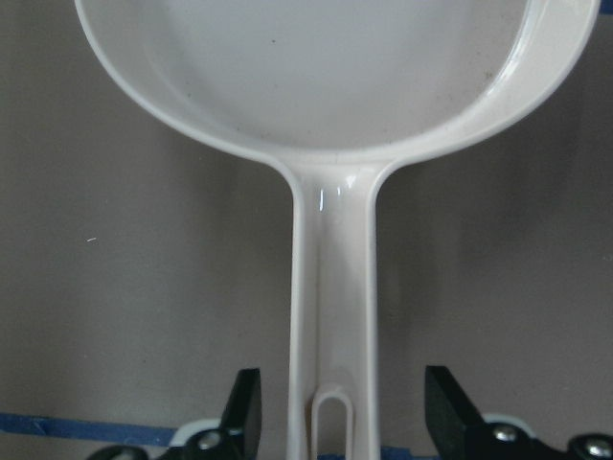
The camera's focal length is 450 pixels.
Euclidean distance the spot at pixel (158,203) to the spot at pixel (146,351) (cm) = 8
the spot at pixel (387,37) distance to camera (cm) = 22
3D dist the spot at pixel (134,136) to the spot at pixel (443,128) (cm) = 16
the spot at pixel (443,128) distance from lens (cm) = 22
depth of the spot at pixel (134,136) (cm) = 23
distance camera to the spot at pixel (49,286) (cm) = 24
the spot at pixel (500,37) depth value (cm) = 22
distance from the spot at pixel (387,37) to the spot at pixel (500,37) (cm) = 6
